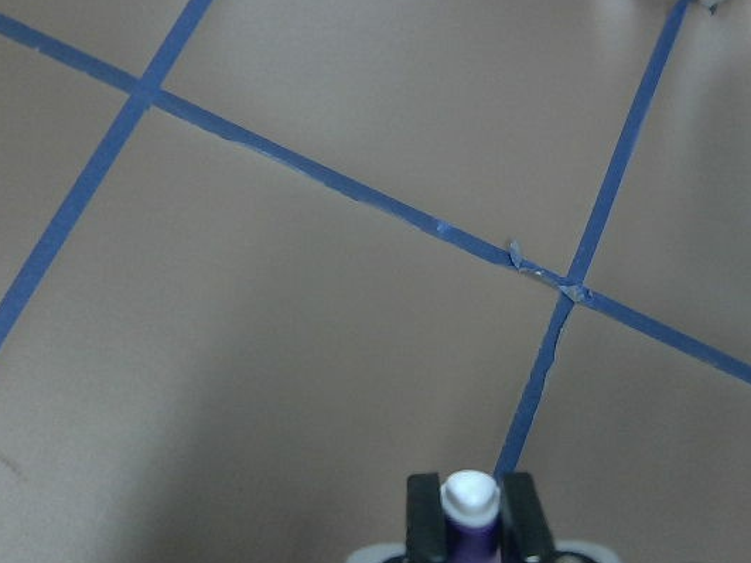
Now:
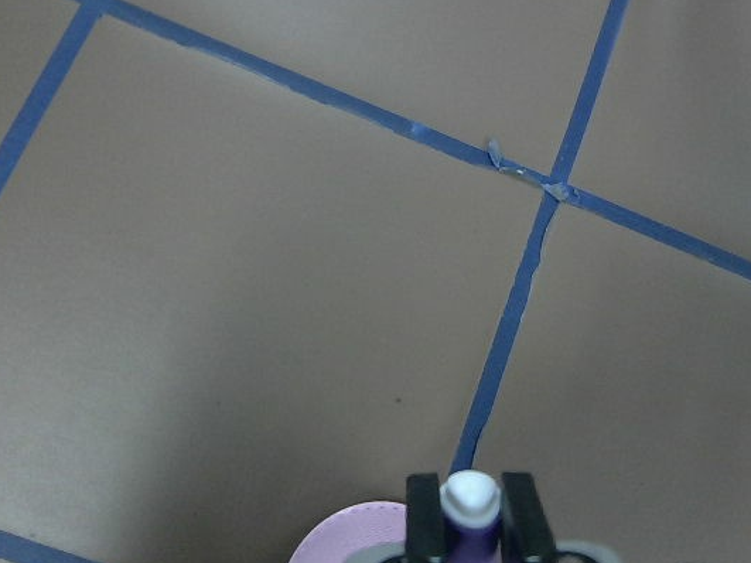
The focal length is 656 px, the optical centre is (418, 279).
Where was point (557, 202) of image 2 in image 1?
[573, 304]
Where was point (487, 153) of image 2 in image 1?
[508, 254]
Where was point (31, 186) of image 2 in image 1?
[73, 270]
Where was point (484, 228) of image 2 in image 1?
[502, 326]
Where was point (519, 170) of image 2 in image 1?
[538, 271]
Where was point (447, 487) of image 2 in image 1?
on the gripper
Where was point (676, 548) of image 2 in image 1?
out of view
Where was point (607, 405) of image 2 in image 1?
[613, 505]
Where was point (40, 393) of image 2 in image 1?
[69, 476]
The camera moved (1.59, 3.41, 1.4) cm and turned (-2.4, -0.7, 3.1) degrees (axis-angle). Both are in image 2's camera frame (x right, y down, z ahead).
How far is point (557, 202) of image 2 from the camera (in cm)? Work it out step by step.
In image 1: (573, 304)
Lens distortion: small
Without the rotation = (573, 304) rotated by (2.4, 0.7, -3.1) degrees = (582, 268)
Parallax in y = 268 − 202 = 66 px
Pixels from centre = 268 − 279 = -11 px
Depth = (focal length × move down − pixels from centre × move ahead) / parallax = (656 × 3.41 − (-11) × 1.4) / 66 = (2236.96 − (-15.4)) / 66 = 2252.36 / 66 = 34.1 cm
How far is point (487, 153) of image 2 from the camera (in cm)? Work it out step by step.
In image 1: (508, 254)
Lens distortion: small
Without the rotation = (508, 254) rotated by (2.4, 0.7, -3.1) degrees = (514, 221)
Parallax in y = 221 − 153 = 68 px
Pixels from centre = 221 − 279 = -58 px
Depth = (focal length × move down − pixels from centre × move ahead) / parallax = (656 × 3.41 − (-58) × 1.4) / 68 = (2236.96 − (-81.2)) / 68 = 2318.16 / 68 = 34.1 cm
